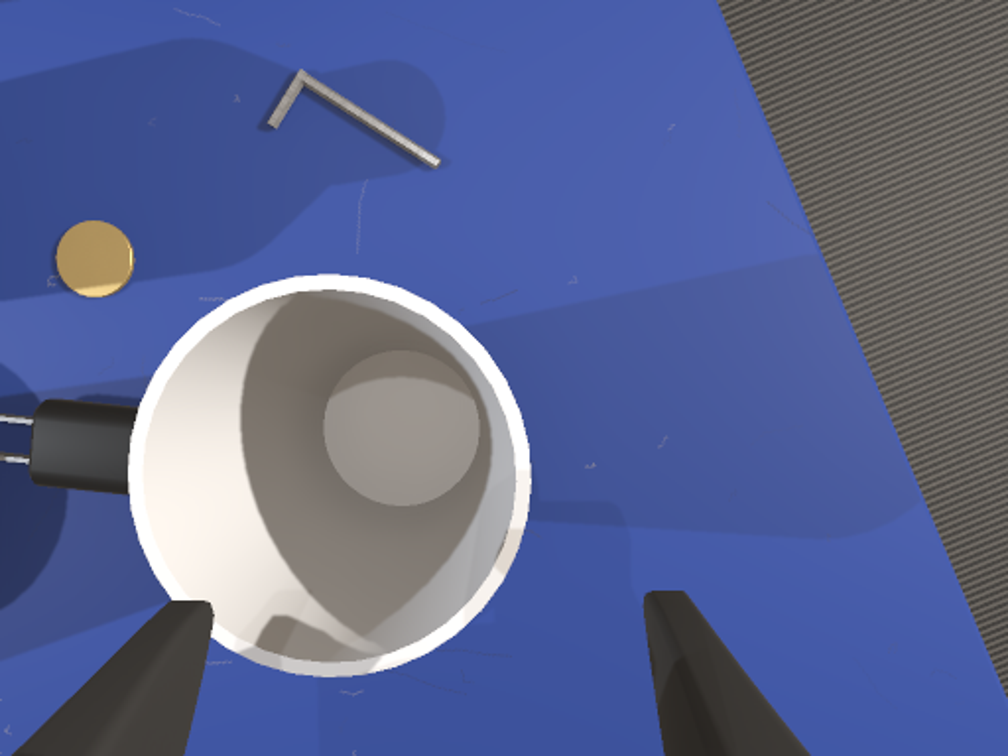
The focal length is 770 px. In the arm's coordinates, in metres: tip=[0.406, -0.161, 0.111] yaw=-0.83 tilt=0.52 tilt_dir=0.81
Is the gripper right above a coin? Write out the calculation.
Coin: at (95, 258)
Spot straight below the gripper: (470, 485)
Gap right in the image: about -0.125 m
Gap up in the image: about 0.072 m
Image right, in the arm's axes = (cos(yaw), sin(yaw)) = (cos(-0.83), sin(-0.83)) = (0.675, -0.738)
Image up, in the arm's axes = (-sin(yaw), cos(yaw)) = (0.738, 0.675)
Move = gap right * image right + gap up * image up = -0.125 * (0.675, -0.738) + 0.072 * (0.738, 0.675) = (-0.031, 0.141) m
Goal = tip + move = (0.406, -0.161) + (-0.031, 0.141) = (0.375, -0.020) m
Length of the move = sqrt((-0.031)^2 + 0.141^2) = 0.144 m
Lined up (within 0.02 m)? 0.144 >= 0.02, so no
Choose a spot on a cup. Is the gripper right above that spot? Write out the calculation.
Cup: at (329, 475)
Spot straight below the gripper: (470, 485)
Gap right in the image: about -0.047 m
Gap up in the image: about 0.001 m
Image right, in the arm's axes = (cos(yaw), sin(yaw)) = (cos(-0.83), sin(-0.83)) = (0.675, -0.738)
Image up, in the arm's axes = (-sin(yaw), cos(yaw)) = (0.738, 0.675)
Move = gap right * image right + gap up * image up = -0.047 * (0.675, -0.738) + 0.001 * (0.738, 0.675) = (-0.031, 0.035) m
Goal = tip + move = (0.406, -0.161) + (-0.031, 0.035) = (0.375, -0.126) m
Length of the move = sqrt((-0.031)^2 + 0.035^2) = 0.047 m
Lined up (within 0.02 m)? 0.047 >= 0.02, so no
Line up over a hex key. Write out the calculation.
Hex key: at (351, 111)
Spot straight below the gripper: (470, 485)
Gap right in the image: about -0.039 m
Gap up in the image: about 0.118 m
Image right, in the arm's axes = (cos(yaw), sin(yaw)) = (cos(-0.83), sin(-0.83)) = (0.675, -0.738)
Image up, in the arm's axes = (-sin(yaw), cos(yaw)) = (0.738, 0.675)
Move = gap right * image right + gap up * image up = -0.039 * (0.675, -0.738) + 0.118 * (0.738, 0.675) = (0.061, 0.108) m
Goal = tip + move = (0.406, -0.161) + (0.061, 0.108) = (0.467, -0.053) m
Length of the move = sqrt(0.061^2 + 0.108^2) = 0.124 m
Lined up to begin with (within 0.02 m)? 0.124 >= 0.02, so no
